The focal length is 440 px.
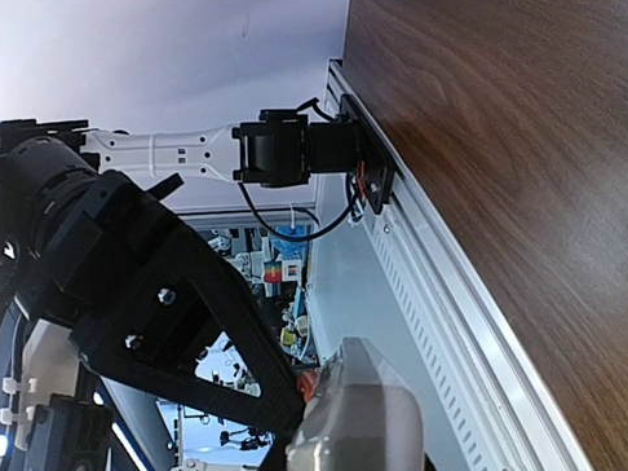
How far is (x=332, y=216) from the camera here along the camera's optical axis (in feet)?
2.290

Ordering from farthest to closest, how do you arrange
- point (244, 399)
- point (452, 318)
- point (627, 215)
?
point (452, 318), point (627, 215), point (244, 399)

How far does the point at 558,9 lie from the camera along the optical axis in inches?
7.31

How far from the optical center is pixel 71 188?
7.02 inches

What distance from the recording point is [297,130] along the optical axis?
0.479 m

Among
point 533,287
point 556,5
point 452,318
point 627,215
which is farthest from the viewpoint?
point 452,318

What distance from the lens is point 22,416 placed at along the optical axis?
152mm

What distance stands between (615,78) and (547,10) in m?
0.064

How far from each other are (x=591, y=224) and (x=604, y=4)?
10.9 cm

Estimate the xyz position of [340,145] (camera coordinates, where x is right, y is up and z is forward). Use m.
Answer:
(0.031, 0.104, 0.503)

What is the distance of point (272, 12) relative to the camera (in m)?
0.585

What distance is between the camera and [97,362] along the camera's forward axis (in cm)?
13.9

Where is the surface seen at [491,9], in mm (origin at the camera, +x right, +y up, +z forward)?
(116, 148, 245)

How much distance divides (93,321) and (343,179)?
50.7 centimetres

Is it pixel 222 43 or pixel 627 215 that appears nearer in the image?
pixel 627 215

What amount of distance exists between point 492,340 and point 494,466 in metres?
0.096

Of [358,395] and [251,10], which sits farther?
[251,10]

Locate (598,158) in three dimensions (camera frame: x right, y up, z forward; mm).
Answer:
(136, 36, 177)

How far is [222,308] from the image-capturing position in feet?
0.487

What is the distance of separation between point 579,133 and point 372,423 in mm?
194

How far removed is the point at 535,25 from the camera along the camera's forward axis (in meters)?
0.207

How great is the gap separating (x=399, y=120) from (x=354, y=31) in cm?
19.7

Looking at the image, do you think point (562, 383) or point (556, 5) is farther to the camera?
point (562, 383)
